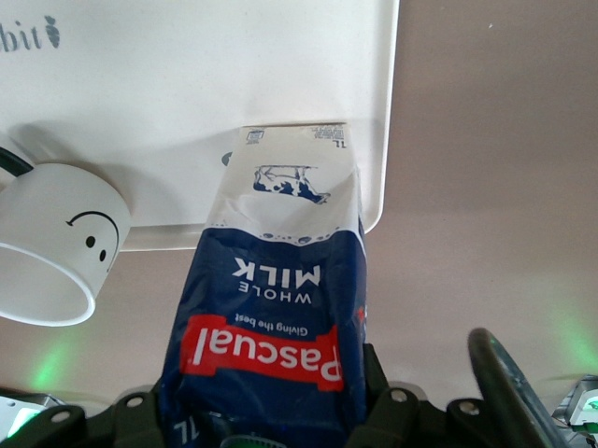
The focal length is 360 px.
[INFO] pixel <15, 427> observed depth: 63.8 centimetres
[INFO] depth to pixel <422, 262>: 34.3 centimetres
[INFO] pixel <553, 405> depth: 58.5 centimetres
